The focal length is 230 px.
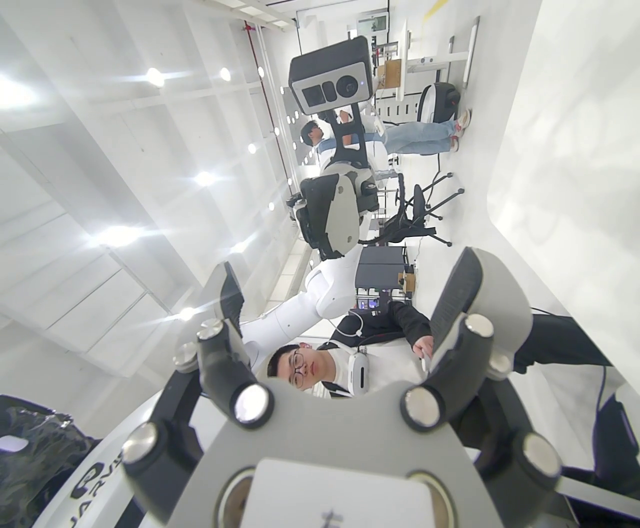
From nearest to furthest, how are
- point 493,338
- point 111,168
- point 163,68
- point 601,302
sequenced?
point 493,338 < point 601,302 < point 111,168 < point 163,68

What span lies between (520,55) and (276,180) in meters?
4.635

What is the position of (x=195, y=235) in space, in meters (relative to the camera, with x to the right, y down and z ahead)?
(-2.292, -0.187, 3.546)

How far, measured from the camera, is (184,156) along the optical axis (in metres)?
3.401

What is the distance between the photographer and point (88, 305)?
2583 mm

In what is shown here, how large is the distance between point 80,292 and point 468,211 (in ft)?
13.917

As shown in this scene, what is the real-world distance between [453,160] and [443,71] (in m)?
1.023

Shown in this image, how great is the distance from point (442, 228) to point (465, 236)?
63.3cm

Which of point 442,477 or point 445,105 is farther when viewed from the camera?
point 445,105

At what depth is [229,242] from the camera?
13.529 ft

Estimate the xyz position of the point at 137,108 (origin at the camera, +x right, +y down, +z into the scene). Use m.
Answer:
(-2.606, -1.789, 2.880)

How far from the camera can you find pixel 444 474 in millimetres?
47

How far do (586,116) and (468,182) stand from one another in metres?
2.154

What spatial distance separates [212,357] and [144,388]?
450.7 cm

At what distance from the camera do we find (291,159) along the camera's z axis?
5.603 m

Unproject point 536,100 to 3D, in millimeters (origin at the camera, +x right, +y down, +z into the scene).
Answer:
(232, -173, 263)

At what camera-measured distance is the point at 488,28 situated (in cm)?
171.2

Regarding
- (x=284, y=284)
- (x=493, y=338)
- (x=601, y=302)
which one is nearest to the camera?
(x=493, y=338)

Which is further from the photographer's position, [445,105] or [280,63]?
[280,63]

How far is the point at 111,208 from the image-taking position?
277.0 centimetres

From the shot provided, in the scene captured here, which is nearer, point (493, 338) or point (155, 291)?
point (493, 338)

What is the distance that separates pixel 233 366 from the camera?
0.227ft

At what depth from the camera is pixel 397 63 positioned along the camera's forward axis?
2.277 m
